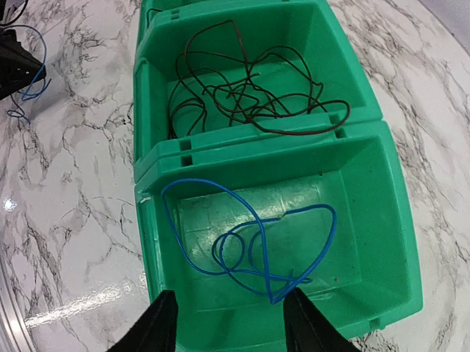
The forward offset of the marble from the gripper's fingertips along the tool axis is 9.9 centimeters.
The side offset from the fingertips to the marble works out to 16.2 centimeters to the left.
